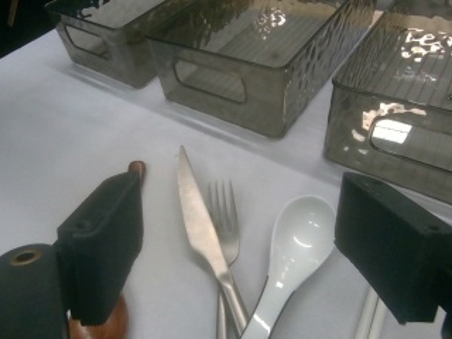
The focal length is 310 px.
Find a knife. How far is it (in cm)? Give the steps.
Location: (199, 229)
Edge pixels: (192, 247), (216, 237)
Apparent size = √((216 − 192)² + (247 − 237)²) = 26 px
Real size ≈ 1.8 cm
Depth = focal length × real size / apparent size = 310 × 1.8 / 26 = 21.5 cm
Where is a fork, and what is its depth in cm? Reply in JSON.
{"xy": [223, 208], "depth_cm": 24.7}
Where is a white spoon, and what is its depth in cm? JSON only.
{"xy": [302, 247], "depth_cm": 20.5}
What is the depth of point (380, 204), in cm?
7.9
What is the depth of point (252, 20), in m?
0.441
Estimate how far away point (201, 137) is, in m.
0.306
